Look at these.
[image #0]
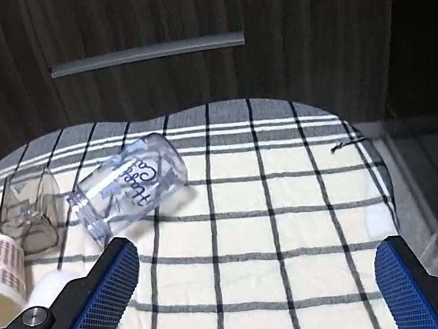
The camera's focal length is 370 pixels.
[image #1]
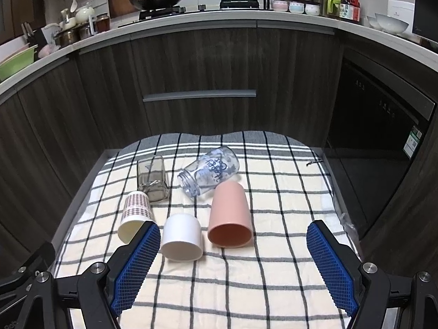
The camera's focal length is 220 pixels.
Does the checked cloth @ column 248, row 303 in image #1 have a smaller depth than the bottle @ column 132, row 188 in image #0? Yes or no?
yes
